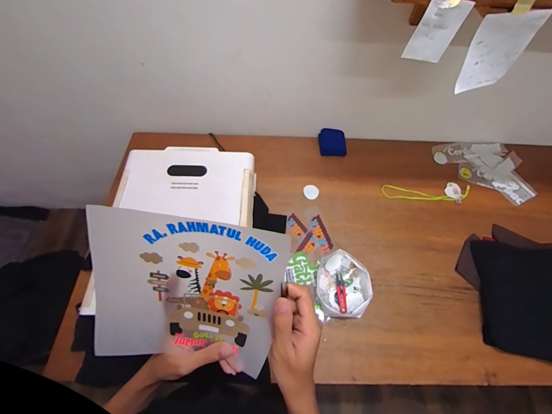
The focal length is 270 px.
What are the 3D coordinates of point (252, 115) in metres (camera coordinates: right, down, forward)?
(-0.098, -0.386, 1.112)

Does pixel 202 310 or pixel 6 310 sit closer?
pixel 202 310

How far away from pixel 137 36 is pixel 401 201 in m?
1.359

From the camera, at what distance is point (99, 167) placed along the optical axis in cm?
163.7

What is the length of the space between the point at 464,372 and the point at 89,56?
72.02 inches

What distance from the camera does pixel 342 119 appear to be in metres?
1.116

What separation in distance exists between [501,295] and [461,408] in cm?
95.7

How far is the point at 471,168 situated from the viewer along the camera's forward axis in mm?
1116

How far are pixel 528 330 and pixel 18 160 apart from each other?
228.7 centimetres

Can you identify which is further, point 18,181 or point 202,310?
point 18,181

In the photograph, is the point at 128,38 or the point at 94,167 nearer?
the point at 128,38

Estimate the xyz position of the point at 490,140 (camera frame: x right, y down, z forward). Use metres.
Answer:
(0.948, -0.296, 1.171)

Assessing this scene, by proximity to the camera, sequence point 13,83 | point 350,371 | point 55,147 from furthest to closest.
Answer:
point 55,147 > point 13,83 > point 350,371

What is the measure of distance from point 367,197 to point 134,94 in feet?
4.353

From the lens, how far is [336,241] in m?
0.928

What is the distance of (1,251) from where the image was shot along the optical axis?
160.5cm

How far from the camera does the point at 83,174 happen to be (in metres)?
1.622

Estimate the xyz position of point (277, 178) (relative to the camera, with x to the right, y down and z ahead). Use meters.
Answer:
(0.004, -0.114, 1.057)

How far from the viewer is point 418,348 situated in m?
0.781

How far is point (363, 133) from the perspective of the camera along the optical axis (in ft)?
3.780

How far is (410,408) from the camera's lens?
1386mm

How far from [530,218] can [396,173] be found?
514mm

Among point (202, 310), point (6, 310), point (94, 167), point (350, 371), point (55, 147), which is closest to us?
point (202, 310)
